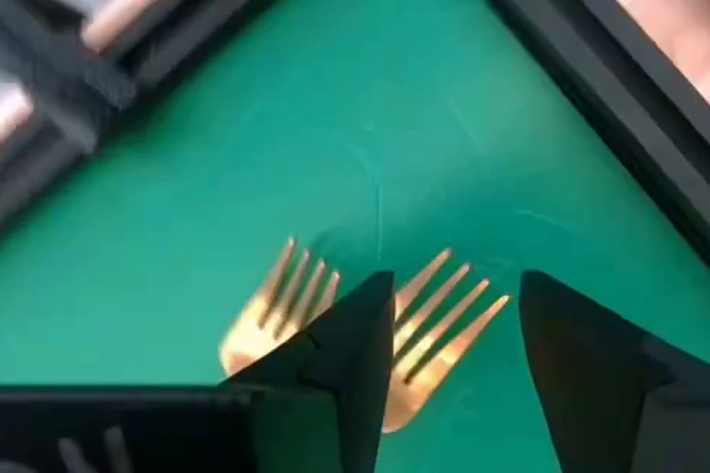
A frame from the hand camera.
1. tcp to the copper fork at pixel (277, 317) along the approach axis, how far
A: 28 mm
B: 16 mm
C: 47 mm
A
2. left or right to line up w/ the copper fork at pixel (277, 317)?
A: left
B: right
A
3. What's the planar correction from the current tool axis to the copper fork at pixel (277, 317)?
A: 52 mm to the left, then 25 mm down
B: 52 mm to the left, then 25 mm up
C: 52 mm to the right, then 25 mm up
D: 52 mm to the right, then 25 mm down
A
